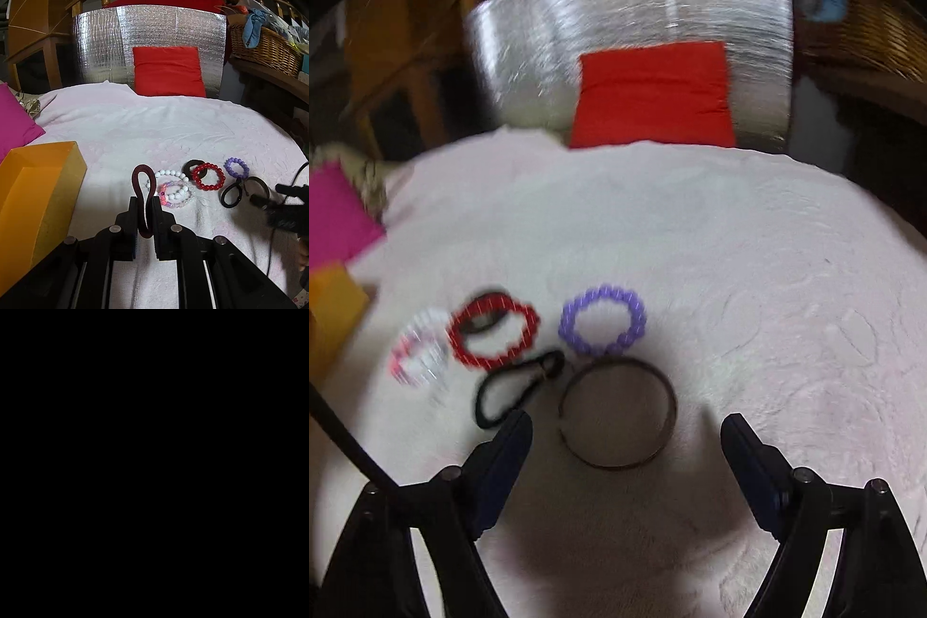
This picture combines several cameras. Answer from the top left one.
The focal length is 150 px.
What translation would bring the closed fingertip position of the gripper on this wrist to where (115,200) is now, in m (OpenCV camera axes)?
(-0.050, 0.029, 0.087)

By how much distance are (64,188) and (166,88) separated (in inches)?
27.44

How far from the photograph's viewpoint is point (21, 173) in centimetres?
23.6

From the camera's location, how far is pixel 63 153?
0.751 ft

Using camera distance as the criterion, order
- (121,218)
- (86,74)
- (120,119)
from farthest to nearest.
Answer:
(86,74), (120,119), (121,218)

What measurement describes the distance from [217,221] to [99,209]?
178 millimetres

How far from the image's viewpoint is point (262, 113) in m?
0.83

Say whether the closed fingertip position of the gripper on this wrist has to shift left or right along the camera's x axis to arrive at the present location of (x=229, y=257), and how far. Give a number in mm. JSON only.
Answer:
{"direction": "right", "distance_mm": 49}

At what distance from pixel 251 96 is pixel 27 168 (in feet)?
4.34

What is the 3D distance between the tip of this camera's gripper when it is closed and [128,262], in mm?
92

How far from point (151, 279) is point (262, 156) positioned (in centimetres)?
37.1

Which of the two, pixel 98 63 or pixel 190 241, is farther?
pixel 98 63

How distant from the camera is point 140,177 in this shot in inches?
9.97

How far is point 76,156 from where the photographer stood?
8.34 inches

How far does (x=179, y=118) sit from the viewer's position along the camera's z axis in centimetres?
43.5

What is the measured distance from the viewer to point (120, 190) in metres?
0.23

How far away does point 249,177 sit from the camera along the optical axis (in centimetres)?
25.0

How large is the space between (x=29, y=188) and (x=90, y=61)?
0.93 m

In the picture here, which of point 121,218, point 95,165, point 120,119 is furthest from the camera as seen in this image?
point 120,119

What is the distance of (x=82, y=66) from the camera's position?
79.8cm

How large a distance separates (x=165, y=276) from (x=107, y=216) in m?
0.12

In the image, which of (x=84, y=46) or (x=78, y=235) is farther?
(x=84, y=46)

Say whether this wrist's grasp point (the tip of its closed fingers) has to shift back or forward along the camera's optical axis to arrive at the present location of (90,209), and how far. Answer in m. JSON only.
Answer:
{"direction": "forward", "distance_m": 0.070}

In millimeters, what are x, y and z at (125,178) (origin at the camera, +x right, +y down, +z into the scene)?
(-51, 42, 251)

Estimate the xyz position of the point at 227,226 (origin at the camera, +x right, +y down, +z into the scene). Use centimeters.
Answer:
(10.9, 10.2, 17.5)

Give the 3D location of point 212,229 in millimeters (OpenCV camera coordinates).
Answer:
(84, 103, 174)

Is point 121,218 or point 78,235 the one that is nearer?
point 121,218
